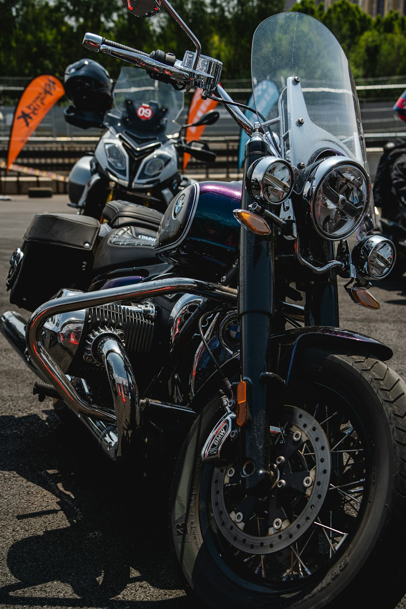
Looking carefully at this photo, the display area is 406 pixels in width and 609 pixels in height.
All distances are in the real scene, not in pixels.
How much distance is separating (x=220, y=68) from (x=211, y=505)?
4.79 ft

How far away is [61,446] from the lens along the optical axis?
3385 mm

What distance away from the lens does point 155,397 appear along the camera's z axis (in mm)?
2695

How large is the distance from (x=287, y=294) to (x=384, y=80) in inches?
876

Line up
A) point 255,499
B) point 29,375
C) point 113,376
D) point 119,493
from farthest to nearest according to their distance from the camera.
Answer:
point 29,375
point 119,493
point 113,376
point 255,499

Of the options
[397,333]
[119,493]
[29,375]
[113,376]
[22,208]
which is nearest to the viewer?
[113,376]

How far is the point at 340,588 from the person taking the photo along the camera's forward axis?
167 centimetres

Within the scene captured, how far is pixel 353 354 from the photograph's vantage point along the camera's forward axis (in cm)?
193

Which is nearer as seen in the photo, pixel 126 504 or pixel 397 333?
pixel 126 504

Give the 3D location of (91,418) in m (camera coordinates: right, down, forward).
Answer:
(-0.42, 0.44, 2.58)

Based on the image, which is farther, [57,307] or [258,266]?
[57,307]

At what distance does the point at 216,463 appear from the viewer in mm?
2016

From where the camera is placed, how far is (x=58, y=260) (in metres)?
3.30

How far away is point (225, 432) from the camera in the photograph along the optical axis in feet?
6.53

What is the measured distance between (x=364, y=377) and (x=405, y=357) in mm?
3158

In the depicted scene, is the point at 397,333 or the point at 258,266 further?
the point at 397,333

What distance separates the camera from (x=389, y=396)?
1.81 metres

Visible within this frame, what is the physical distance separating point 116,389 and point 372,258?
3.24 feet

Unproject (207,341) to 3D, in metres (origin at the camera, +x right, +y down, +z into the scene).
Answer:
(0.02, 0.13, 2.42)

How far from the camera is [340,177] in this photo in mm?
2080

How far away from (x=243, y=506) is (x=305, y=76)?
152cm

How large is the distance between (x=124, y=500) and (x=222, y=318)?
3.13 ft

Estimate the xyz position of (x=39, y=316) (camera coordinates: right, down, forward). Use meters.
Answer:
(-0.61, 0.04, 2.52)
